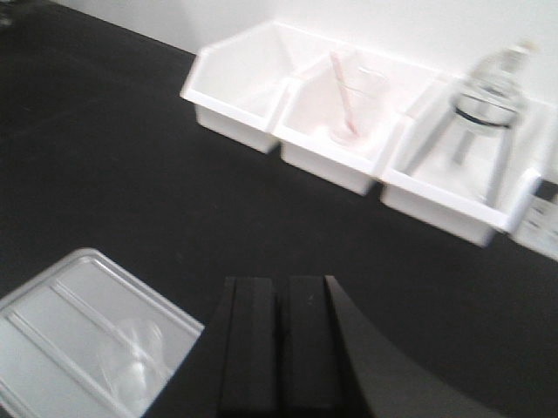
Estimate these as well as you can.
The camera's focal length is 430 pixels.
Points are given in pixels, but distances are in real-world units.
Euclidean pixel (460,263)–pixel (148,290) ... 346 millimeters
pixel (225,162) depth (from camera) ... 614 millimeters
pixel (128,138) camera distance ... 642 millimeters
pixel (338,43) depth value ... 708 millimeters
estimated 3D distance, pixel (289,326) to pixel (225,162) ... 534 millimeters
